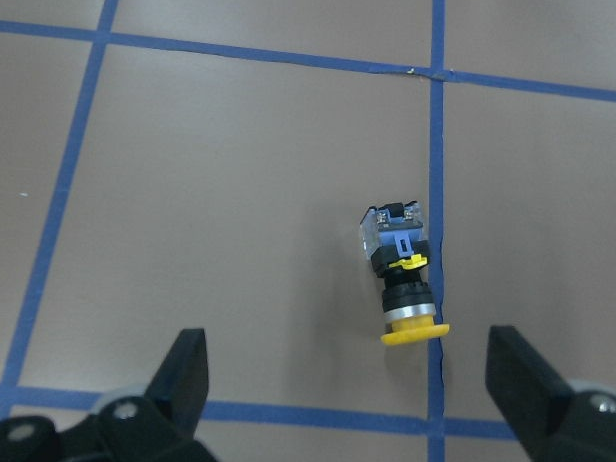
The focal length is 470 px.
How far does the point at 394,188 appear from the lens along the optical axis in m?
0.31

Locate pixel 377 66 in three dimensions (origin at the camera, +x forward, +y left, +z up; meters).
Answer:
(0.338, -0.050, 0.119)

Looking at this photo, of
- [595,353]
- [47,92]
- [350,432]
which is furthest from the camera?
[47,92]

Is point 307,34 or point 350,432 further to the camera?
point 307,34

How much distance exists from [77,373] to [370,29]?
0.30m

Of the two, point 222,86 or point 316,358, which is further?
point 222,86

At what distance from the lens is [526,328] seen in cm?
28.6

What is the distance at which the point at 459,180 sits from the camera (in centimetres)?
31.5

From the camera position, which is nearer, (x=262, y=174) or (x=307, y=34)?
(x=262, y=174)

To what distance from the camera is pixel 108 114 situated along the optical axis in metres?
0.31

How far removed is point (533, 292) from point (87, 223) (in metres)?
0.28

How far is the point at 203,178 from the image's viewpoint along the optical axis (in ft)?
0.99

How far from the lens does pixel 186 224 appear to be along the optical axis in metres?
0.29

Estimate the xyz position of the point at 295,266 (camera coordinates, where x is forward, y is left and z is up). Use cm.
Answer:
(28.9, 0.8, -2.2)

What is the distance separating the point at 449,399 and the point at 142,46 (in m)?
0.31

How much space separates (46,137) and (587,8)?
0.42 m

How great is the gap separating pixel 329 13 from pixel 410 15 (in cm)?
6.2

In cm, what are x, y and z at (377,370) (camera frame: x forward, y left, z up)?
(27.3, -4.1, -8.1)

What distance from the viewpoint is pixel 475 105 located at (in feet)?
1.10

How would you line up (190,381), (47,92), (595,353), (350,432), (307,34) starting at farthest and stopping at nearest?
(307,34), (47,92), (595,353), (350,432), (190,381)

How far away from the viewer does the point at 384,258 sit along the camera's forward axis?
0.26 metres

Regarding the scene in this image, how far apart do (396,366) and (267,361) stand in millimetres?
75

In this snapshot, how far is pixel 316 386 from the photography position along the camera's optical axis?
10.53 inches
